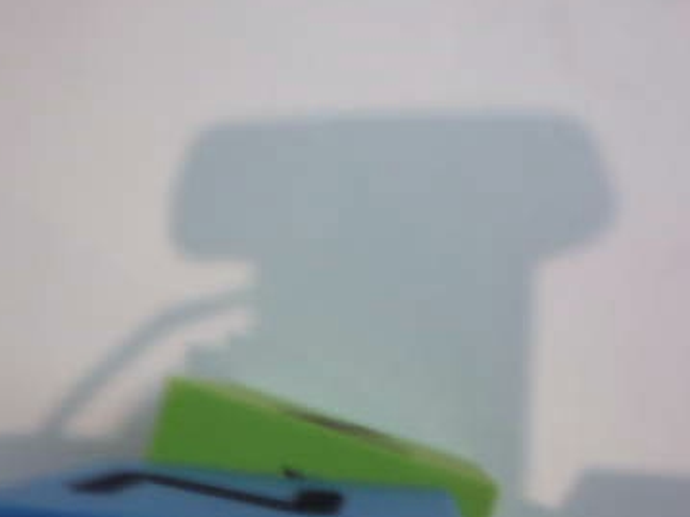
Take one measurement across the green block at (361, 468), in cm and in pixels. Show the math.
True size ≈ 5.2 cm
Edges: (158, 413), (492, 504)
Size in pixels = √((492 − 158)² + (504 − 413)²) = 346 px
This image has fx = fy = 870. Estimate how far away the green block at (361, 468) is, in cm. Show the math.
Depth = focal length × true size / size in pixels = 870 × 5.2 / 346 = 13.1 cm
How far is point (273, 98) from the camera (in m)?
0.180
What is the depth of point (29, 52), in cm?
19.3
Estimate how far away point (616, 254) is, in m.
0.166
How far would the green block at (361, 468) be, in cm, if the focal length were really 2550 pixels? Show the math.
Depth = focal length × true size / size in pixels = 2550 × 5.2 / 346 = 38.3 cm
